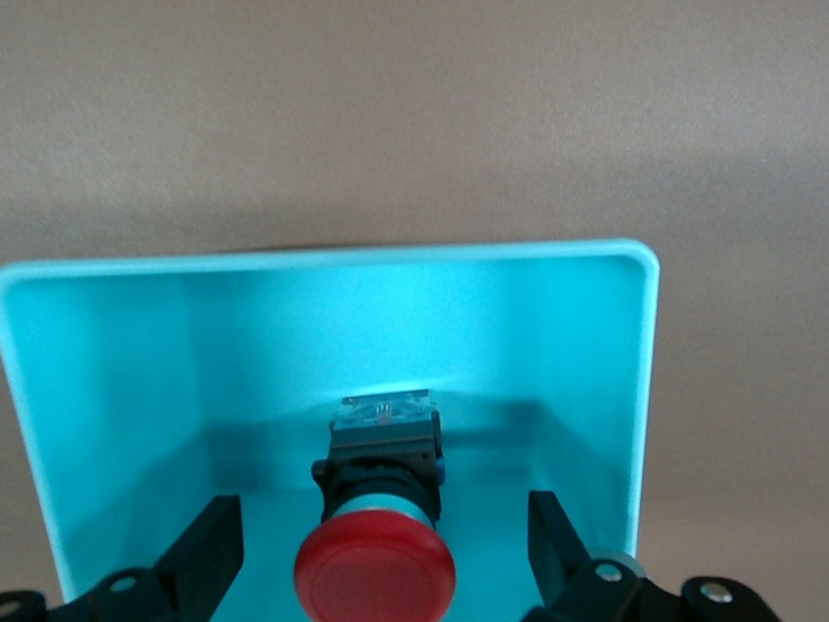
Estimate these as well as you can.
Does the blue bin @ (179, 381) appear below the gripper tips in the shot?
no
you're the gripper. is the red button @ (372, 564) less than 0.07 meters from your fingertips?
yes
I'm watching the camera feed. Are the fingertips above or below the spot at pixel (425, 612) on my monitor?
above
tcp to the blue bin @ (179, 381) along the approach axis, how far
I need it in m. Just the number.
0.018
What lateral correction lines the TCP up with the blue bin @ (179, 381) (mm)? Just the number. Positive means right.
-76
